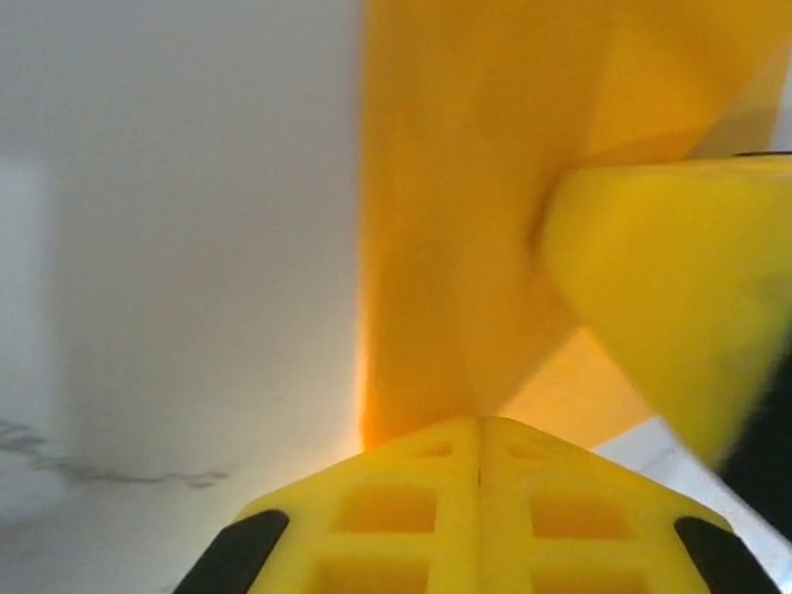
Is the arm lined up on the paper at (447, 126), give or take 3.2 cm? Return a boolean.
false
